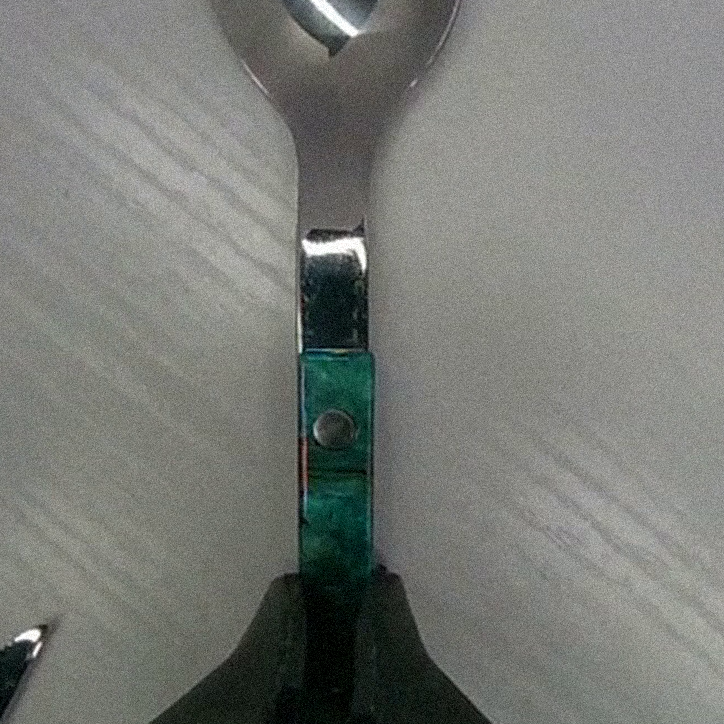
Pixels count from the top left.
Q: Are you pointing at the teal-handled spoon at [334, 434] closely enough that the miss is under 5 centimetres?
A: yes
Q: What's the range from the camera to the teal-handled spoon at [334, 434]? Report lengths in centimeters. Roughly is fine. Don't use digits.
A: fourteen centimetres
